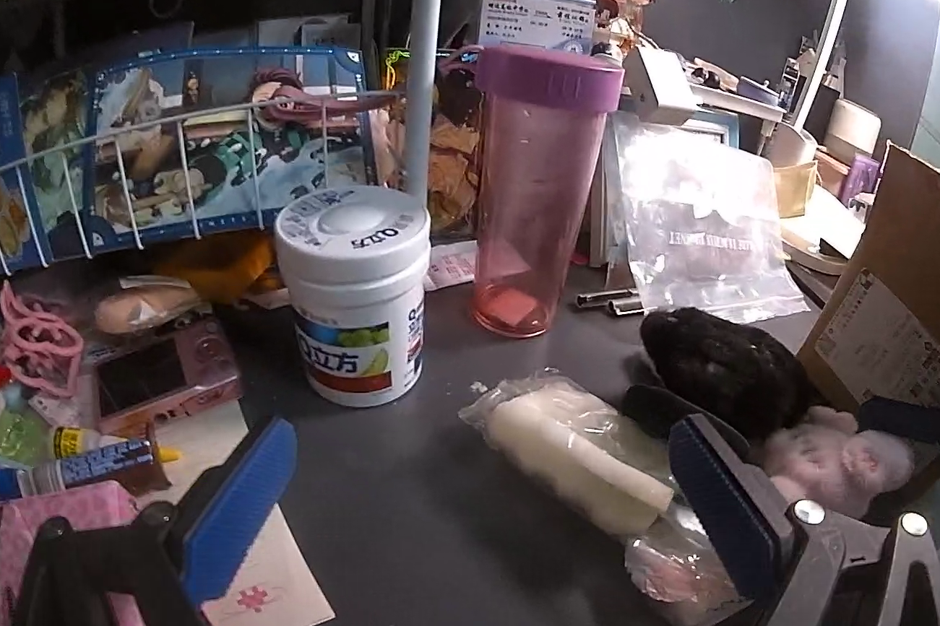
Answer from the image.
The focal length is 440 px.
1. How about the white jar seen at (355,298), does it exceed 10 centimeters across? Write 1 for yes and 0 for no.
0
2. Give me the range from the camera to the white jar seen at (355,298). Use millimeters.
~178 millimeters
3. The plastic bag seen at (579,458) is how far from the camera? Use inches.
~6.7 inches
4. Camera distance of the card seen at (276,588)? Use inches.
~5.2 inches
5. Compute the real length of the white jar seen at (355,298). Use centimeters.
~11.3 centimeters
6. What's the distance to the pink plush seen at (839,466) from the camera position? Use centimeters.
~13.1 centimeters
